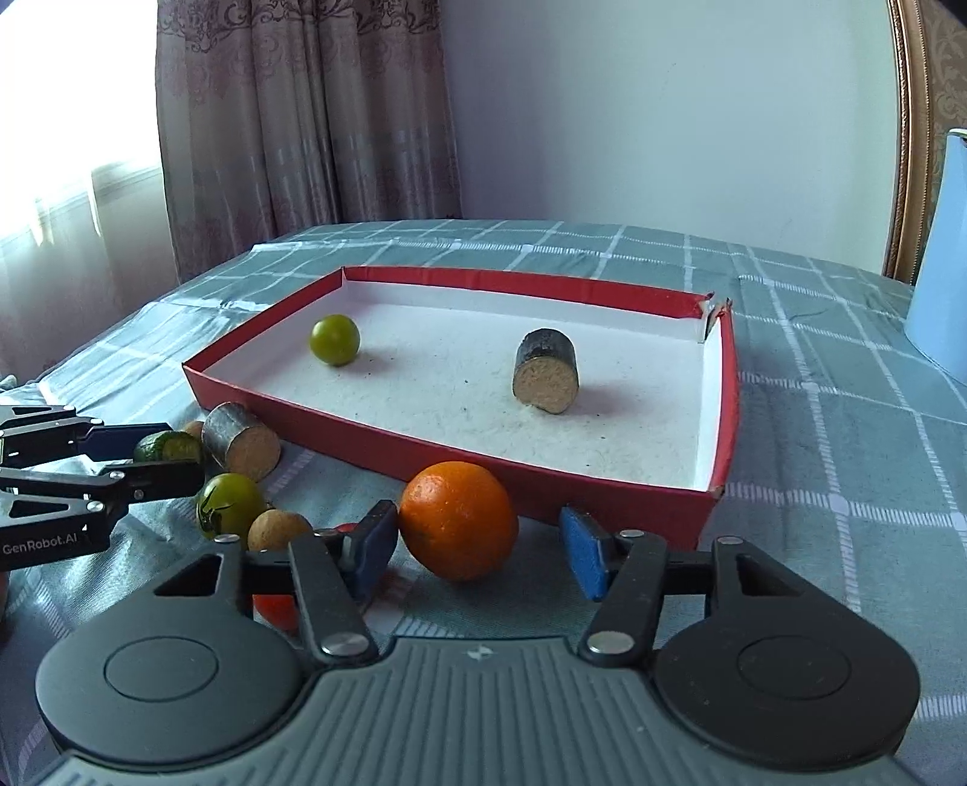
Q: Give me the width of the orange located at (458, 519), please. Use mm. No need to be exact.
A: 35 mm
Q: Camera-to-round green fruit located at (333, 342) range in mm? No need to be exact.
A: 289 mm
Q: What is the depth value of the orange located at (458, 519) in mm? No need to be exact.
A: 127 mm
